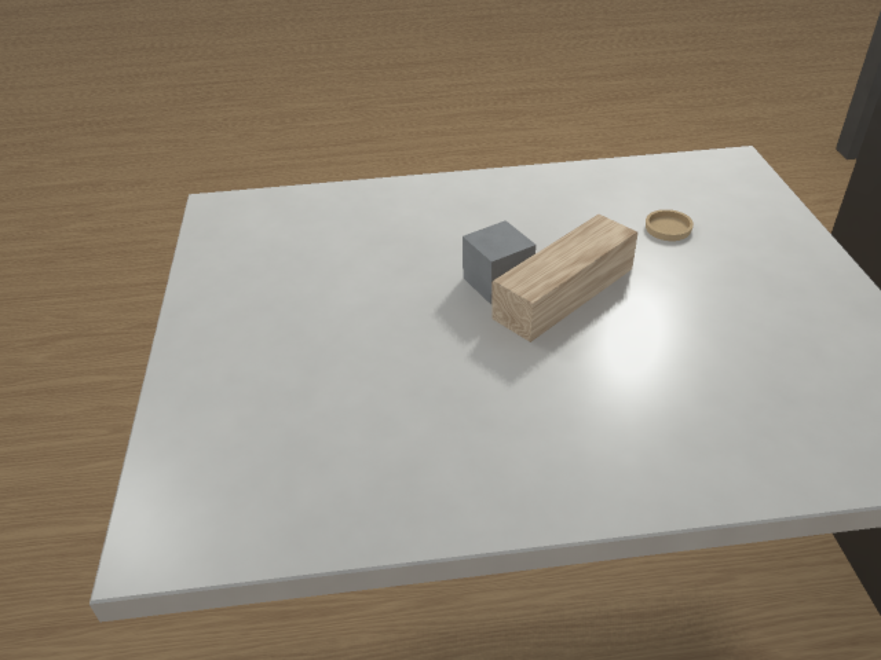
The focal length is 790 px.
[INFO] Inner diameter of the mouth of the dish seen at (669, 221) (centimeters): 4.8
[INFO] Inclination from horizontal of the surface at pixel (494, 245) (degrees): 0
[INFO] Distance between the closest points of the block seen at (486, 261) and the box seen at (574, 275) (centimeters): 0.5
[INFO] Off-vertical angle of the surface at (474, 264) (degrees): 0
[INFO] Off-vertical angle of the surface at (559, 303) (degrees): 0
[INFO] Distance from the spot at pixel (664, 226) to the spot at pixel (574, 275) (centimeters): 21.2
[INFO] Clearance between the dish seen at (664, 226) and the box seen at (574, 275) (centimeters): 7.0
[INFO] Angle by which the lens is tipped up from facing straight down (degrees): 49
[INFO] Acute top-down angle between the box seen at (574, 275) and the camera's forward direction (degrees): 48
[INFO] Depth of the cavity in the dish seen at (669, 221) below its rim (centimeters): 0.7
